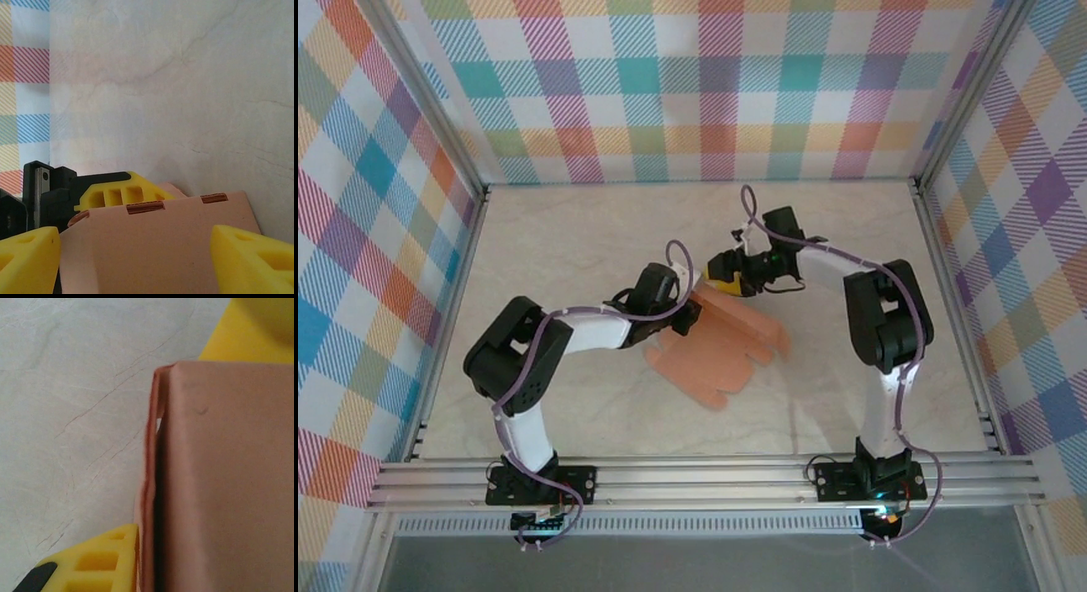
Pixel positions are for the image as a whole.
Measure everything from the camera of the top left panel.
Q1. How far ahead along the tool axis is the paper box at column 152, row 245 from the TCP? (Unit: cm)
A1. 0.9 cm

